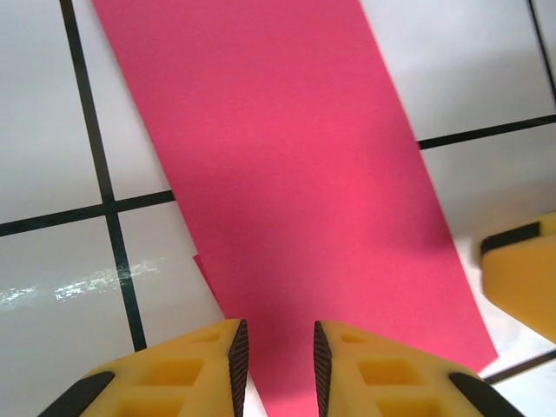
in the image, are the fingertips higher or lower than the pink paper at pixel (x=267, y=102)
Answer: lower
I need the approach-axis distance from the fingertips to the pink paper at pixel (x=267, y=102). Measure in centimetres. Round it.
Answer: 6 cm
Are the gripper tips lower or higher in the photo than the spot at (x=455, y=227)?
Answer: lower
